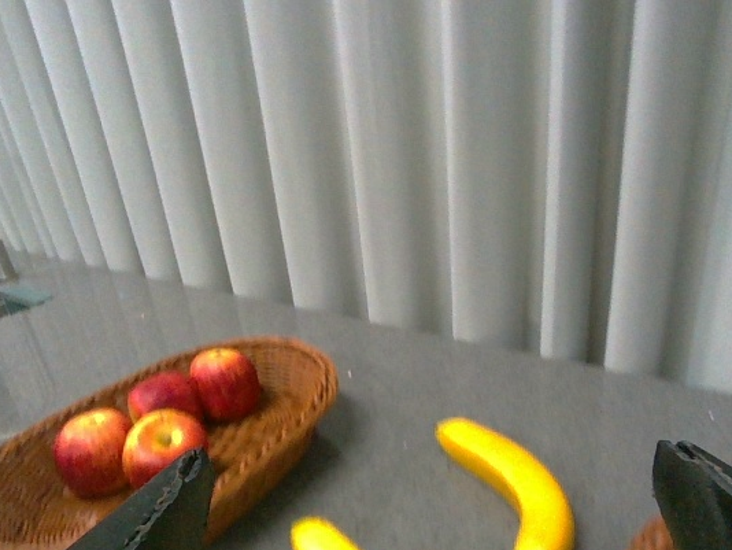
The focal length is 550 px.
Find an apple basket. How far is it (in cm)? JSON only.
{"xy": [15, 517], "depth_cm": 41.6}
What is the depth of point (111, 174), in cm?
93.7
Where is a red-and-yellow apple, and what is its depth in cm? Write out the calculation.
Location: (161, 435)
Endpoints: (122, 462), (196, 419)
Size in pixels = √((196 - 122)² + (462 - 419)²) = 86 px
Real size ≈ 6.4 cm
Distance = focal length × real size / size in pixels = 550 × 6.4 / 86 = 40.9 cm
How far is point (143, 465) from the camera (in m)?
0.414
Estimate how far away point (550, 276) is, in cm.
63.2
